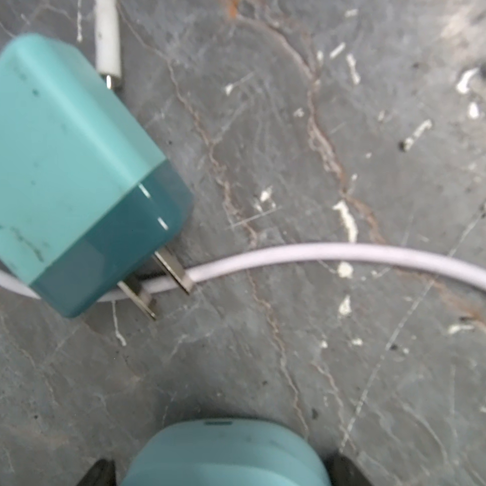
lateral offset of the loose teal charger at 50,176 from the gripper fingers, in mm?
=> My estimate is 35 millimetres left.
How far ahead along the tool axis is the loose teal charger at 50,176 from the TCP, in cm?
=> About 0.7 centimetres along the axis.
